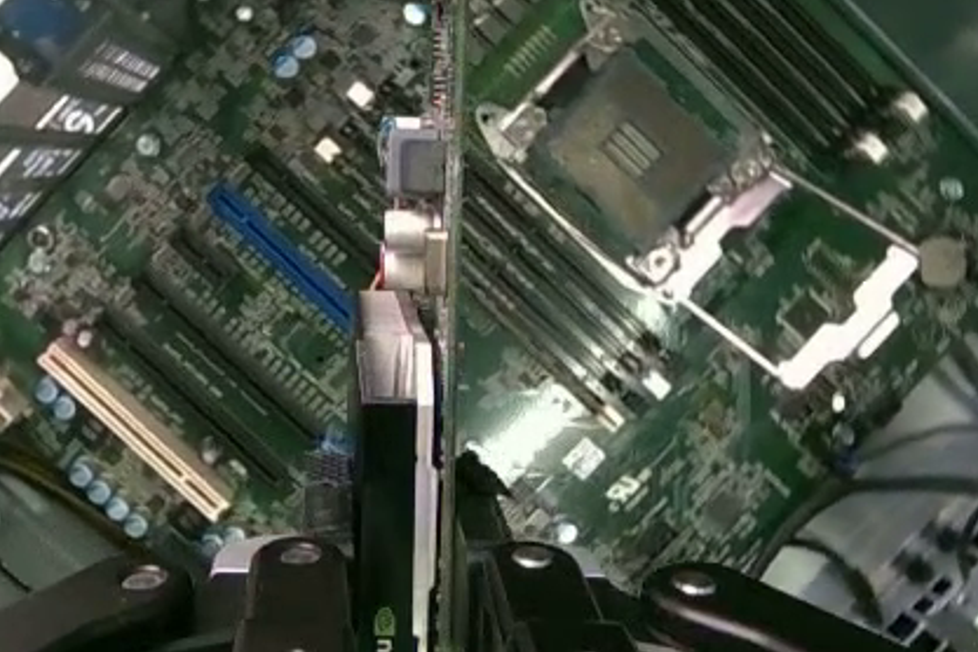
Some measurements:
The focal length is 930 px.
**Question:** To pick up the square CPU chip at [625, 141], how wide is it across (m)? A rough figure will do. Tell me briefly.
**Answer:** I'd estimate 0.06 m.

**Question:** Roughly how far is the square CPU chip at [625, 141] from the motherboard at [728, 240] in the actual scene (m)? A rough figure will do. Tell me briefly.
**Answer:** About 0.05 m, straight-line.

